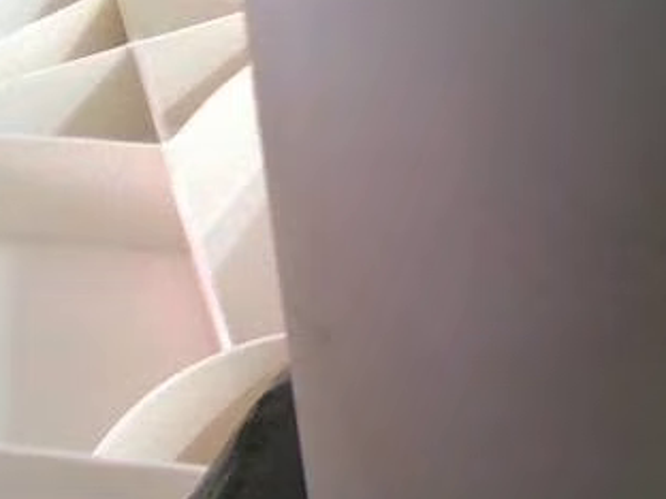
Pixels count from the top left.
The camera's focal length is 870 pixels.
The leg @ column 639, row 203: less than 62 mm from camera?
Yes.
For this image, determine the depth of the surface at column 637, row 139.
The depth at the surface at column 637, row 139 is 44 mm.
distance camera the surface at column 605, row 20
The estimated depth of the surface at column 605, row 20 from the camera is 43 mm.
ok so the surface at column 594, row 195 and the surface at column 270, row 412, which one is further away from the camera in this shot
Comparing the surface at column 270, row 412 and the surface at column 594, row 195, the more distant object is the surface at column 270, row 412.
